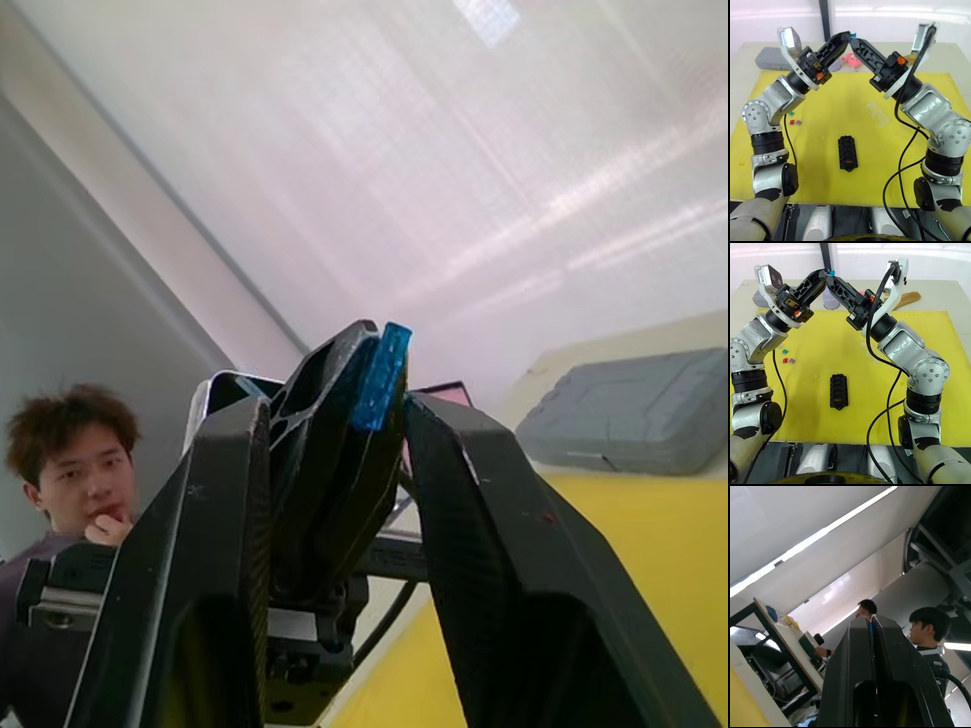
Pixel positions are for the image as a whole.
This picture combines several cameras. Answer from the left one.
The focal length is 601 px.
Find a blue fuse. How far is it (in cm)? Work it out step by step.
Location: (381, 376)
Endpoints: (364, 429), (401, 325)
Size in the image = √((401 − 364)² + (429 − 325)²) = 110 px
Real size ≈ 1.8 cm
Distance from the camera = focal length × real size / size in the image = 601 × 1.8 / 110 = 9.8 cm
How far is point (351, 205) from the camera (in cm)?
109.7
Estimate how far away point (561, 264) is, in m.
0.887
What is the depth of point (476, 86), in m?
0.789
